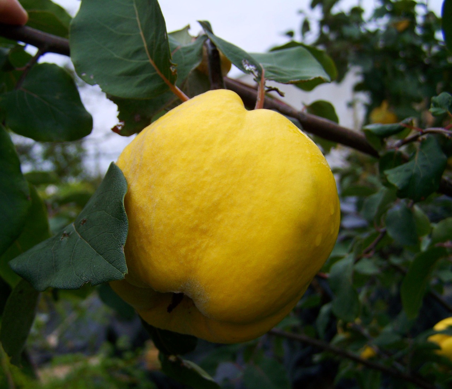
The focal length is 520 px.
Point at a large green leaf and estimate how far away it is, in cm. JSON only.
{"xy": [273, 61], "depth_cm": 24.1}
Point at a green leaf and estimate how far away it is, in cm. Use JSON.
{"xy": [83, 243], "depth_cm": 17.9}
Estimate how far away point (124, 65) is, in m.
0.210
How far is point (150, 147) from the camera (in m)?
0.180
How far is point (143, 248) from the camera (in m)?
0.177
